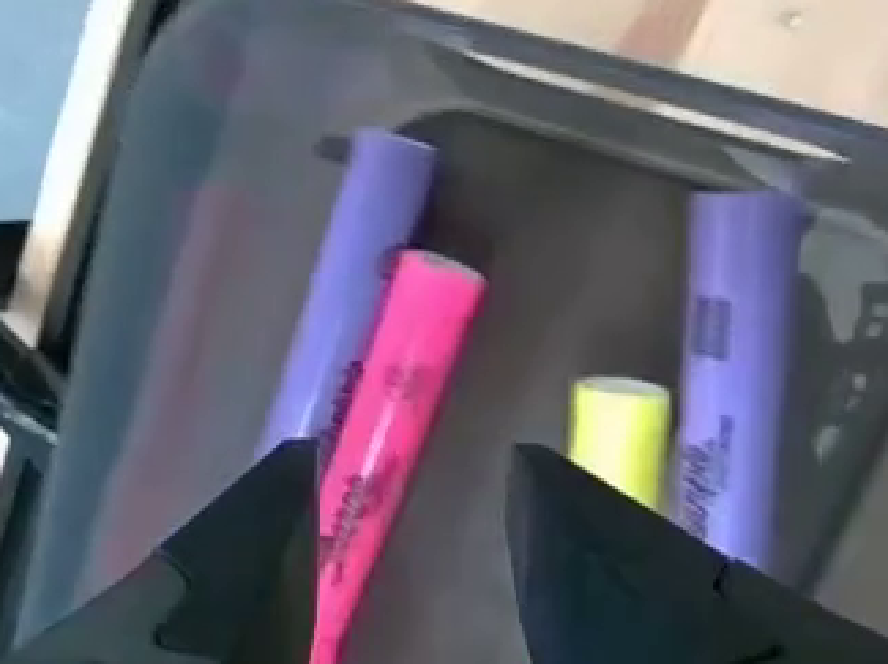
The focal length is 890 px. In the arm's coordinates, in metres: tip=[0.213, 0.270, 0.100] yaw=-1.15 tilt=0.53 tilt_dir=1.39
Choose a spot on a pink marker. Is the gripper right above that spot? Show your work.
Pink marker: at (435, 285)
Spot straight below the gripper: (577, 403)
Error right in the image ≈ -0.024 m
Error up in the image ≈ 0.025 m
Image right, in the arm's axes = (cos(yaw), sin(yaw)) = (cos(-1.15), sin(-1.15)) = (0.408, -0.913)
Image up, in the arm's axes = (-sin(yaw), cos(yaw)) = (0.913, 0.408)
Move = error right × image right + error up × image up = -0.024 × (0.408, -0.913) + 0.025 × (0.913, 0.408) = (0.013, 0.032) m
Target = tip + move = (0.213, 0.270) + (0.013, 0.032) = (0.226, 0.302) m
Length of the move = √(0.013² + 0.032²) = 0.035 m
Lined up (within 0.02 m)? 0.035 ≥ 0.02, so no
